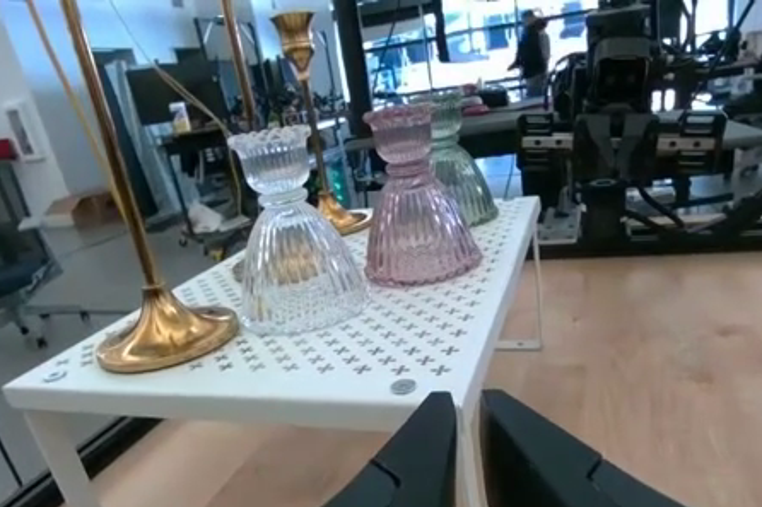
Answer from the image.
**Work out how far the gripper fingertips are from the gold candlestick at column 175, row 333. Use a full sentence.**
The gold candlestick at column 175, row 333 lies roughly 187 mm from the fingertips.

